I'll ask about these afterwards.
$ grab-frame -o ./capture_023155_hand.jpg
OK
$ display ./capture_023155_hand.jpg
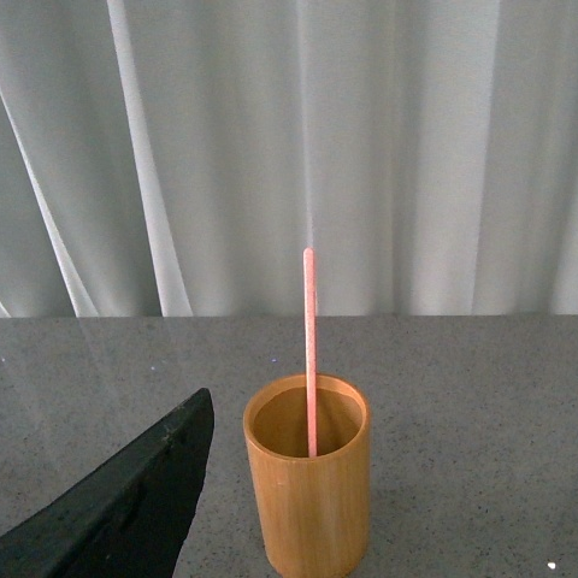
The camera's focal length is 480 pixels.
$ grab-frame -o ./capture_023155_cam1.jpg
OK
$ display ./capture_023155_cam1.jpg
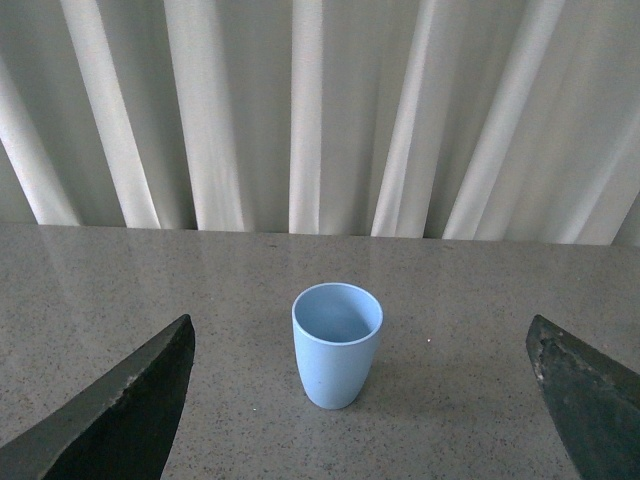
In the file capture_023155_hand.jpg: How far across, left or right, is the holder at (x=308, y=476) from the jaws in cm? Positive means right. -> -3.9
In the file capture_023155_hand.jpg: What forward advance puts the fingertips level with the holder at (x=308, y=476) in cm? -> 11.6
